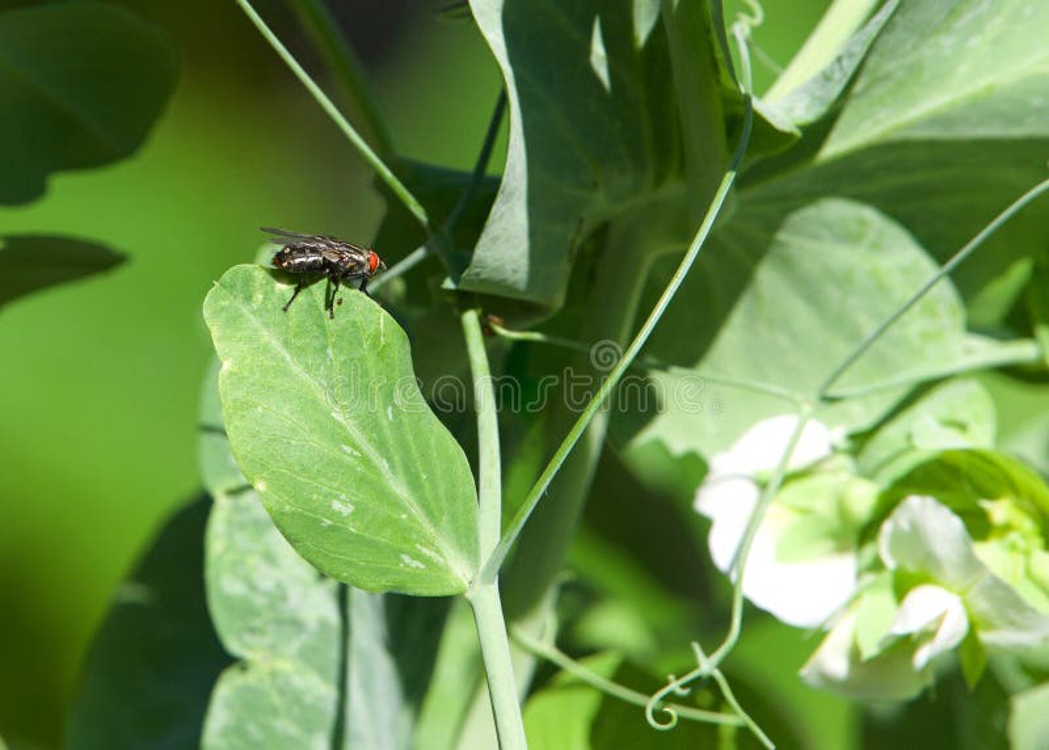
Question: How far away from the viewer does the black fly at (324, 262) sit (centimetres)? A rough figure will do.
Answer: Around 14 cm.

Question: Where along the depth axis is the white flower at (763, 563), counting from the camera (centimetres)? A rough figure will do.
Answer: Close to 15 cm.

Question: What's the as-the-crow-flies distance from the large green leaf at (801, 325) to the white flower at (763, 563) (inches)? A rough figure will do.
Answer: I'd say 1 in.

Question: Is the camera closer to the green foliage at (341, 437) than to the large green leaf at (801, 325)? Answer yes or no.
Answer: yes

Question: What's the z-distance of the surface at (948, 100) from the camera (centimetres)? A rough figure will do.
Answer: 15 cm or so.

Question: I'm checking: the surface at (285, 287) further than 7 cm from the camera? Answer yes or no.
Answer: yes

